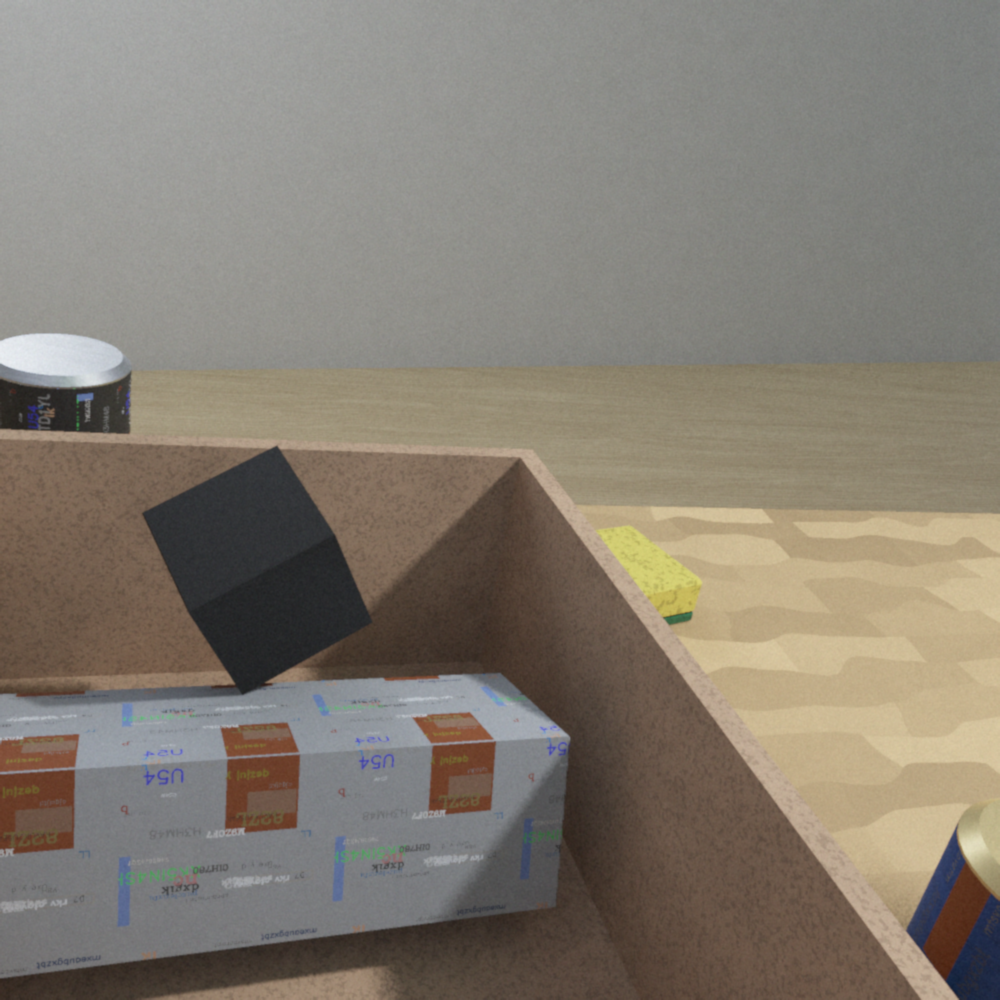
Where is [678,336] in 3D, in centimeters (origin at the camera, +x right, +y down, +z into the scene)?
(60.6, -55.5, 345.8)

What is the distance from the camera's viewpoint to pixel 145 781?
0.306 metres

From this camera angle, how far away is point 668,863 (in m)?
0.342

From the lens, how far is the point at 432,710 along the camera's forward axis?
1.210ft

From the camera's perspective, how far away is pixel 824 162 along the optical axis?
134.58 inches

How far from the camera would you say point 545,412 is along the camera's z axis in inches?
112.48

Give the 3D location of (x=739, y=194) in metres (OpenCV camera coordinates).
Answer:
(0.777, -0.991, 3.304)

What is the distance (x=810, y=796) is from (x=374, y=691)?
22.7 cm

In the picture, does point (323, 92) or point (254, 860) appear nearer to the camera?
point (254, 860)

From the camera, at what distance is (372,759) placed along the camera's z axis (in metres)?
0.330

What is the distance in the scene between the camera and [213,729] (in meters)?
0.336

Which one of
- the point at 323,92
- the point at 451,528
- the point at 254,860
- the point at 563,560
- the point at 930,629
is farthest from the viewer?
the point at 323,92

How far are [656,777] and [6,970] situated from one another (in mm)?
211

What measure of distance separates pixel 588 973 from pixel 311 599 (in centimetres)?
16.7

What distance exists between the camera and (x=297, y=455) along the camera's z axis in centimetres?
44.5

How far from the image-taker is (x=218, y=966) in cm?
34.2

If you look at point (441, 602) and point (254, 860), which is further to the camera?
point (441, 602)

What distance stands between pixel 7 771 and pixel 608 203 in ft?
9.787

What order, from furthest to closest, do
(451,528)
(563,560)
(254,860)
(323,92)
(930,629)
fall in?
(323,92), (930,629), (451,528), (563,560), (254,860)

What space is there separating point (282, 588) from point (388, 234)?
8.369 feet

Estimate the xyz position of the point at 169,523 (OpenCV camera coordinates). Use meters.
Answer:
(-0.117, 0.008, 0.359)

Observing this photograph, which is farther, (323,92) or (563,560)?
(323,92)

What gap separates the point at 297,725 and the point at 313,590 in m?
0.046
